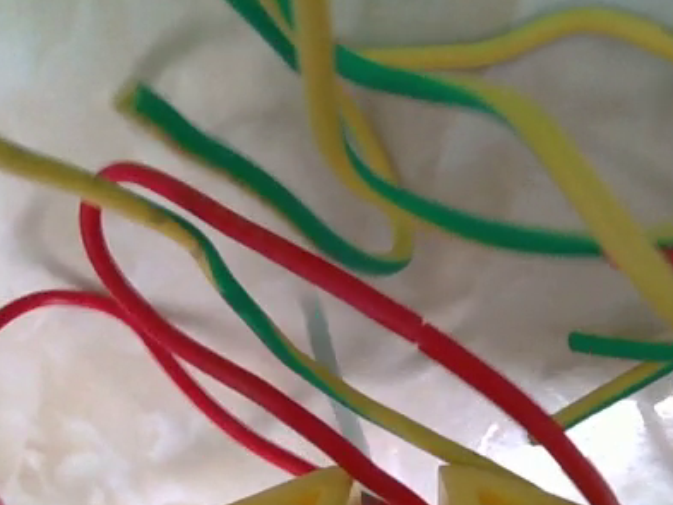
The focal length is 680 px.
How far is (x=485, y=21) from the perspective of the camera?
8.4 centimetres

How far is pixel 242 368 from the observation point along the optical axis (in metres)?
0.122

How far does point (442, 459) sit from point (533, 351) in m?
0.025

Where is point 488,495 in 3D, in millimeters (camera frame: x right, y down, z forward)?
(18, 29, 80)

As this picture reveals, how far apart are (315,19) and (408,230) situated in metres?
0.032

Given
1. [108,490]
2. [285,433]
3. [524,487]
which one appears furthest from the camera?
[108,490]

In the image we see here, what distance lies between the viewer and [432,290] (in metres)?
0.103

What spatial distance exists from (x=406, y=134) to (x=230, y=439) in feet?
0.235

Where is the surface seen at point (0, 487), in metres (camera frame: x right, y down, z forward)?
(-0.080, 0.056, 0.169)

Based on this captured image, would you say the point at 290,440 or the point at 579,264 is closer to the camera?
the point at 579,264

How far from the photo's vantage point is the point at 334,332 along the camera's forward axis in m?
0.113

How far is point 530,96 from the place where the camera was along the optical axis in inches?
3.38

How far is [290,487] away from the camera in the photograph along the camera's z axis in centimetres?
8.4

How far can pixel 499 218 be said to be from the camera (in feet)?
0.309

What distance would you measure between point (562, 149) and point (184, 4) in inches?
2.29

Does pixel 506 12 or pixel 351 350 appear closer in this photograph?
pixel 506 12

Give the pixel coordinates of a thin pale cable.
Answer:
[348, 427]

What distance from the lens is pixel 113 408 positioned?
142 millimetres
